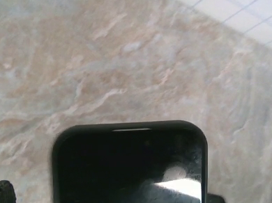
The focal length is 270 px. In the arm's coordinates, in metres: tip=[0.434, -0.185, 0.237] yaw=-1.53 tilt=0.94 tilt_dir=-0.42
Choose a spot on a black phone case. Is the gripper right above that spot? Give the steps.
Black phone case: pixel (54, 162)
Spot straight below the gripper: (105, 195)
Error right in the picture ≈ -0.023 m
Error up in the picture ≈ 0.013 m
Picture right, in the arm's axes = (cos(yaw), sin(yaw)) = (cos(-1.53), sin(-1.53)) = (0.041, -0.999)
Picture up, in the arm's axes = (-sin(yaw), cos(yaw)) = (0.999, 0.041)
Move = error right × picture right + error up × picture up = -0.023 × (0.041, -0.999) + 0.013 × (0.999, 0.041) = (0.012, 0.024) m
Target = tip + move = (0.434, -0.185) + (0.012, 0.024) = (0.446, -0.161) m
Distance to move = √(0.012² + 0.024²) = 0.027 m
Lined up (within 0.02 m)? 0.027 ≥ 0.02, so no
